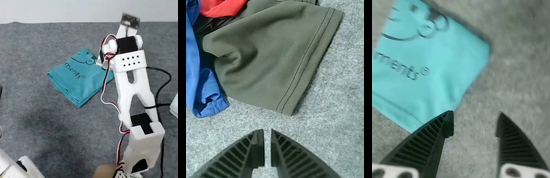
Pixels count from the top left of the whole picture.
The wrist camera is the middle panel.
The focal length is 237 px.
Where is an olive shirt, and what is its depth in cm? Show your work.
Location: (267, 58)
Edges: (230, 97), (280, 0)
Span in pixels = √((280 - 230)² + (97 - 0)²) = 109 px
True span ≈ 13.5 cm
Depth = focal length × true span / span in pixels = 237 × 13.5 / 109 = 29.4 cm
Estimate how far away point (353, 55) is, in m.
0.28
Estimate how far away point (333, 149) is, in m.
0.26
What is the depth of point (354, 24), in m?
0.28
